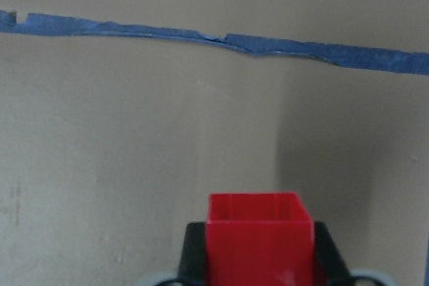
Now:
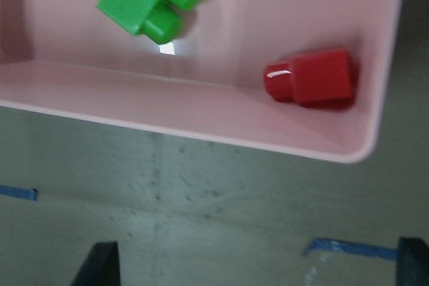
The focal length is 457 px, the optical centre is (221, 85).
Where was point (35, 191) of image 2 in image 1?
out of view
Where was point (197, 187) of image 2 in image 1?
out of view
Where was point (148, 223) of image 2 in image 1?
out of view
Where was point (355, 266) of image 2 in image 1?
out of view
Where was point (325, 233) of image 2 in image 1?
out of view
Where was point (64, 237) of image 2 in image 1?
out of view
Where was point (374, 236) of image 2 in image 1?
out of view
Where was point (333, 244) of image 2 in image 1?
out of view
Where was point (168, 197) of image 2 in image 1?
out of view
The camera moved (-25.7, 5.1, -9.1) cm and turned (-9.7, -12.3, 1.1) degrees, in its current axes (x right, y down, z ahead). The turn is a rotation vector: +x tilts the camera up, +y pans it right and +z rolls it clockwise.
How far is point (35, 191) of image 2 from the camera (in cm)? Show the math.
In image 1: out of view, so can't triangulate
Depth by eye ≈ 42.7 cm
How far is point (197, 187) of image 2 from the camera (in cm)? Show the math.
In image 1: out of view, so can't triangulate
Depth by eye ≈ 39.4 cm
